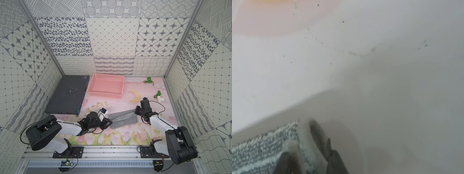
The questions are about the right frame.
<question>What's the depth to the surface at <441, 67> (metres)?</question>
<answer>0.130</answer>
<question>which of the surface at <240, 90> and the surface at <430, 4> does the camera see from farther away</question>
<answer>surface at <240, 90></answer>
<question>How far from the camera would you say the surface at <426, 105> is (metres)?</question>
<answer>0.132</answer>
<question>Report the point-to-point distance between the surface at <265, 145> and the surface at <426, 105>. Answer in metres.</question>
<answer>0.098</answer>
